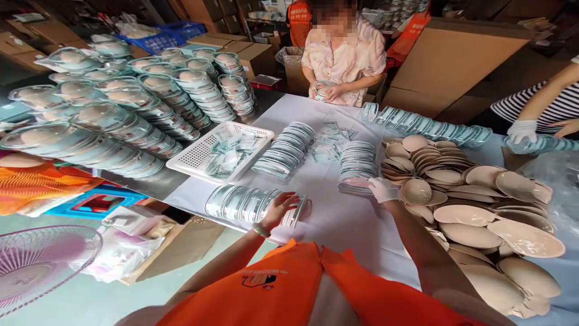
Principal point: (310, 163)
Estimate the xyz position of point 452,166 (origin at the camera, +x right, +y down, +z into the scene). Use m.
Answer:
(0.638, 0.016, 0.646)

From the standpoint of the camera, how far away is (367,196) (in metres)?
0.63

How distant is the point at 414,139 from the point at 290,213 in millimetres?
768

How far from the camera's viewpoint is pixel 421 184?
0.58 m

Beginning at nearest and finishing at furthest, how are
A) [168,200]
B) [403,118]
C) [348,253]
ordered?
[348,253]
[168,200]
[403,118]

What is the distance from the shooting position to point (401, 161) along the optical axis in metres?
0.69

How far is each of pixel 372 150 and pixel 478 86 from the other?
156.6cm

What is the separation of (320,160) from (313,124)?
354 millimetres

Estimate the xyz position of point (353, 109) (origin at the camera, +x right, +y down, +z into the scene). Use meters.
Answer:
(0.302, -0.516, 1.028)

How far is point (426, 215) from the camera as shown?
566 millimetres

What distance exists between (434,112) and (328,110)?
1.36 meters

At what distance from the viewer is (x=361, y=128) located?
0.92 metres

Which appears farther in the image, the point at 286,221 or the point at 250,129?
the point at 250,129

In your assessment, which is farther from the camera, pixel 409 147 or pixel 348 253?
pixel 409 147

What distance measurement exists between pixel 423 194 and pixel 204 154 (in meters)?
1.02

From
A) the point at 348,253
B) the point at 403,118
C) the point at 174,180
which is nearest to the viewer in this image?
the point at 348,253

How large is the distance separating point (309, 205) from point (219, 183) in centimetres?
39.2

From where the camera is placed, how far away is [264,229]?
1.158ft

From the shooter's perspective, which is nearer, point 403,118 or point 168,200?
point 168,200

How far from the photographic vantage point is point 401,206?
16.58 inches

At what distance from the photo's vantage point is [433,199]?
52.9 cm

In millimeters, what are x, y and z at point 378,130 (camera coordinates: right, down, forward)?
(423, -283, 905)

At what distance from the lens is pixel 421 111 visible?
1.55 meters
